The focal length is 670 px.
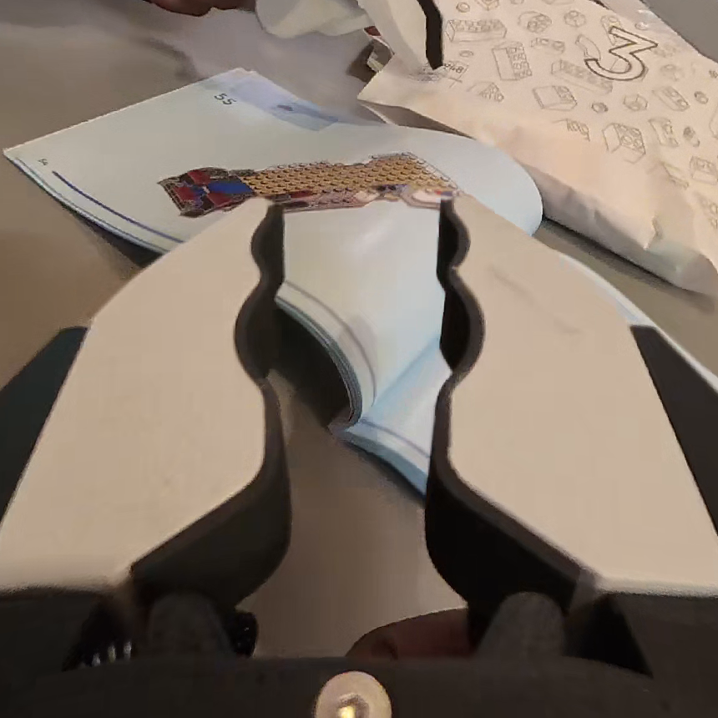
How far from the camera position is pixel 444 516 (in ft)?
0.254

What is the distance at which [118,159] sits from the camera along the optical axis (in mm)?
255

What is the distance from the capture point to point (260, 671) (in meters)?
0.057

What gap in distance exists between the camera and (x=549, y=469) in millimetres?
76

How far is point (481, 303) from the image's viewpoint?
9.8 cm

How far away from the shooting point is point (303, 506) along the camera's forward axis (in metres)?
0.197
